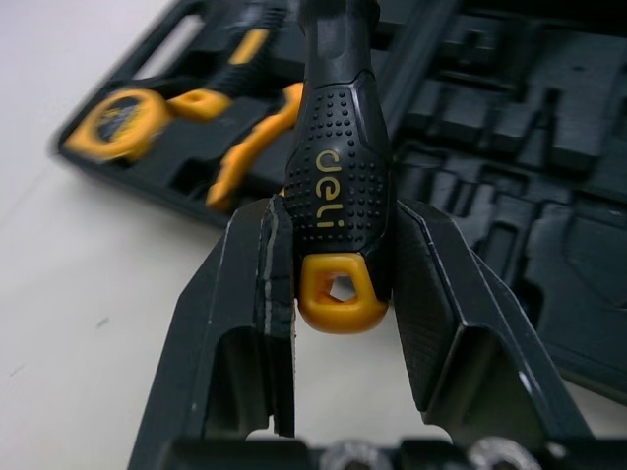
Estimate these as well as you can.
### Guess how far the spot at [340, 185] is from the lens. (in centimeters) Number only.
8.2

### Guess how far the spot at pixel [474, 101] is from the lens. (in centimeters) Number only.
19.4

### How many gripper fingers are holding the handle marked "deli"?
Two gripper fingers are holding it.

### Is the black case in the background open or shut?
The black case is open.

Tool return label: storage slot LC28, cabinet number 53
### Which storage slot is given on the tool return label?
Slot LC28

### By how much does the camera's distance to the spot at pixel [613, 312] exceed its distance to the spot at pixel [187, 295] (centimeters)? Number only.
9.8

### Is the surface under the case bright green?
No, it isn't.

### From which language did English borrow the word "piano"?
English borrowed "piano" from Italian.

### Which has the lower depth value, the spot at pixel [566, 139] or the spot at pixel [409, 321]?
spot at pixel [409, 321]

